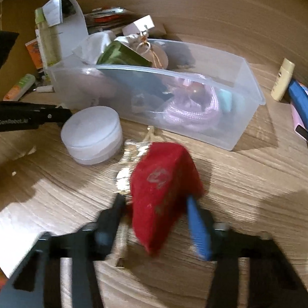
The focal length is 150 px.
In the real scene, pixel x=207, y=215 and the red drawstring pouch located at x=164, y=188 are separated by 3.2cm, point to point.
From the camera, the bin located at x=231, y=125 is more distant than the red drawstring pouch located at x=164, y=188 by 4.1cm.
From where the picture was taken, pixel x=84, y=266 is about 4.6cm away.
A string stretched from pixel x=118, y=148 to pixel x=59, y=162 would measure 7.2cm.
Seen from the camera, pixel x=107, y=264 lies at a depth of 9.2cm.
